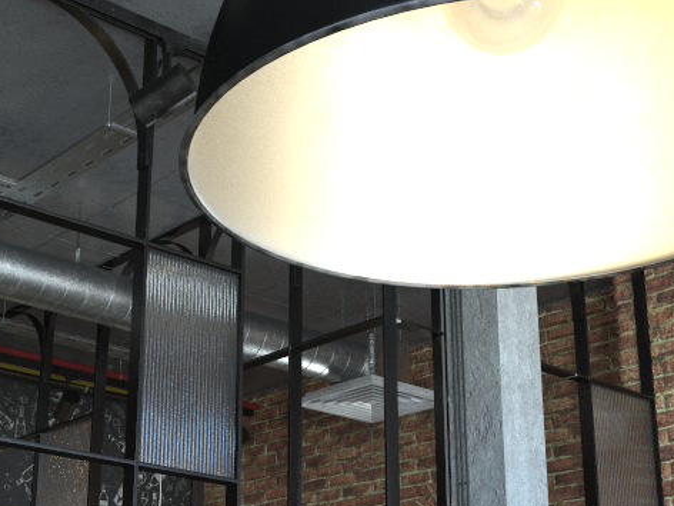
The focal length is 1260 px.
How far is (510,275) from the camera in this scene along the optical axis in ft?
4.14

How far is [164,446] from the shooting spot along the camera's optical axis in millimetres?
3172

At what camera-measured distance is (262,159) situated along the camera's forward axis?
118 centimetres

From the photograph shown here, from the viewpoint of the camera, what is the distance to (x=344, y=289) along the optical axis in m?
5.52

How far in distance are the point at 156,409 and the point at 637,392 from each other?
2180mm

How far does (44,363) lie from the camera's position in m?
5.39

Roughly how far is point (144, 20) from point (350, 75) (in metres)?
2.08

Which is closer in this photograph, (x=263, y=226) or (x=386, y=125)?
(x=263, y=226)

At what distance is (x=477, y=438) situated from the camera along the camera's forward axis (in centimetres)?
382

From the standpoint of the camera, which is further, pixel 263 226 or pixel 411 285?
pixel 411 285

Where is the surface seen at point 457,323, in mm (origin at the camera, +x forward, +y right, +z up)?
(3996, 376, -224)

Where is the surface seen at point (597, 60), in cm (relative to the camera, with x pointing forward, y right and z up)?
(125, 25, 18)

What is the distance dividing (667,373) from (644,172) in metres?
3.70

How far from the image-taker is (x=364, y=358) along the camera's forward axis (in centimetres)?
549

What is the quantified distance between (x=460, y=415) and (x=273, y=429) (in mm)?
3153

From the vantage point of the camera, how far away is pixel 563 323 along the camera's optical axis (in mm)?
5647

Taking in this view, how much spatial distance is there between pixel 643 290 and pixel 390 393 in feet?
5.06

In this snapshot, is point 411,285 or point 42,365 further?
point 42,365

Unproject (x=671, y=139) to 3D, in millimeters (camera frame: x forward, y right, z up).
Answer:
(1217, 310, 105)

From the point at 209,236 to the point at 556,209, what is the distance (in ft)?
11.6

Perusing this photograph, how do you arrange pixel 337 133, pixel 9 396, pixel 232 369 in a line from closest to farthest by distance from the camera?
pixel 337 133 → pixel 232 369 → pixel 9 396

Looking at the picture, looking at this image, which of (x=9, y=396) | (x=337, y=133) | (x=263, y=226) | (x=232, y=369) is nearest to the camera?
(x=263, y=226)

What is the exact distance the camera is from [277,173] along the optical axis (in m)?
1.19
